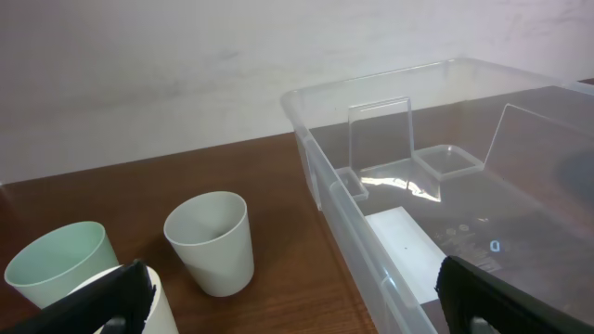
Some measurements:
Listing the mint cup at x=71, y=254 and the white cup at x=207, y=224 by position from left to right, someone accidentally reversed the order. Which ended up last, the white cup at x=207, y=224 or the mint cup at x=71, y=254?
The mint cup
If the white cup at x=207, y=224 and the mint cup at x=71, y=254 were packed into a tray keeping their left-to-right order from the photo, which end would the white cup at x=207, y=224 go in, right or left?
Right
